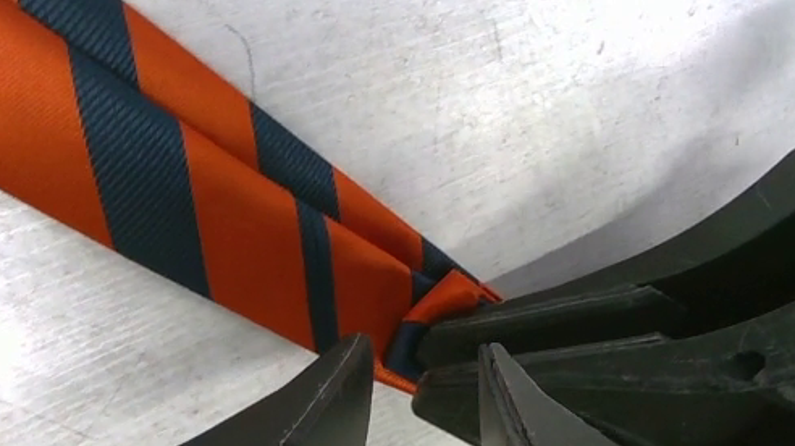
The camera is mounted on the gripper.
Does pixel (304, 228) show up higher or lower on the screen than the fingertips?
Higher.
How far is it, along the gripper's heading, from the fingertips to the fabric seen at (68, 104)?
1.1 inches.
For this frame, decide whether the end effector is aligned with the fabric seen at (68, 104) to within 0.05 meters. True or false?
False.
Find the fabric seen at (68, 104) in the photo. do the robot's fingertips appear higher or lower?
Lower.
